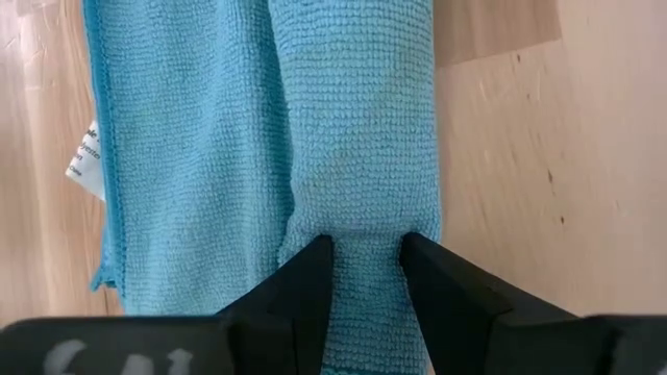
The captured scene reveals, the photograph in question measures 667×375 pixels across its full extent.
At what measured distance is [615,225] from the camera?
9.1 centimetres

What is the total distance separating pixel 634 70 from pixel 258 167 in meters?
0.11

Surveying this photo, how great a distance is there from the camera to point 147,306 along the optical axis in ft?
0.41

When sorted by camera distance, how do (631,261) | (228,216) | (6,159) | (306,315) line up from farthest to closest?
(6,159), (228,216), (631,261), (306,315)

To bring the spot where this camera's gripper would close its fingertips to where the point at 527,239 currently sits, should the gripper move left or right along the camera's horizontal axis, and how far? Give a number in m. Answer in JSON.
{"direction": "right", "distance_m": 0.045}

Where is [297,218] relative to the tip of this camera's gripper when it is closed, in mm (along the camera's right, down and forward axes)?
(-22, -10, -2)

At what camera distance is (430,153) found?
0.10m

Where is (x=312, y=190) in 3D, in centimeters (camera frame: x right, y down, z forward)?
(-0.7, 0.0, 10.3)

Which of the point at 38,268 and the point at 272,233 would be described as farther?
the point at 38,268

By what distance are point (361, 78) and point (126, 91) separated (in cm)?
9.1

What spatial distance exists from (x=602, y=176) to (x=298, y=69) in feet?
0.30

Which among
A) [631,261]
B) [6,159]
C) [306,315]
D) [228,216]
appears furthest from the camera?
[6,159]

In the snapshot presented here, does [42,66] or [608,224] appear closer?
[608,224]

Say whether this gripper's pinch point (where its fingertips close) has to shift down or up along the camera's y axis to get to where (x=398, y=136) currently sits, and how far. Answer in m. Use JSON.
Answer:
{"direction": "up", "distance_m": 0.035}

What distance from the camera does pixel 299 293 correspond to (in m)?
0.07

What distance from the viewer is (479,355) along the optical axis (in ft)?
0.20

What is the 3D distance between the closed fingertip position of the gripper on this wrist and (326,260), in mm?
27

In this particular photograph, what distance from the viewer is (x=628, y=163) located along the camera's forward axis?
9.0 centimetres

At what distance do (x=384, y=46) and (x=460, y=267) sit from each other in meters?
0.07

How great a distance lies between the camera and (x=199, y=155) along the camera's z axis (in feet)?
0.39

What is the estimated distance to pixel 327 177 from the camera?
0.10m

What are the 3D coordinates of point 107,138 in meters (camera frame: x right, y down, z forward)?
(-0.086, -0.020, 0.126)

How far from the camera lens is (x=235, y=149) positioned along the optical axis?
118mm

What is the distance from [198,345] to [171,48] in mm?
121

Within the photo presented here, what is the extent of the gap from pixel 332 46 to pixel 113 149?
3.62 inches

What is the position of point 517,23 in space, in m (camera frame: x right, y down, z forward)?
(0.051, -0.048, 0.095)

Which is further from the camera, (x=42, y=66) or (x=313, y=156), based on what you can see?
(x=42, y=66)
